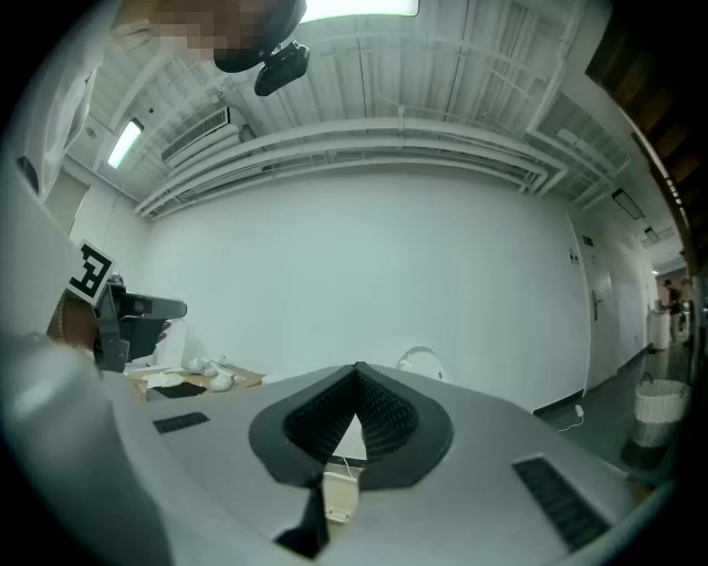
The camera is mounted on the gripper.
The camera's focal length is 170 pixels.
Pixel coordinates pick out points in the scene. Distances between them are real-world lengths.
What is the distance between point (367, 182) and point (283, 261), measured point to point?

about 1.04m

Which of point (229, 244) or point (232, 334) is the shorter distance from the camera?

point (232, 334)

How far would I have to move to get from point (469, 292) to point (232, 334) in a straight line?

about 1.91m

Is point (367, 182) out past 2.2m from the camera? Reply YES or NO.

NO

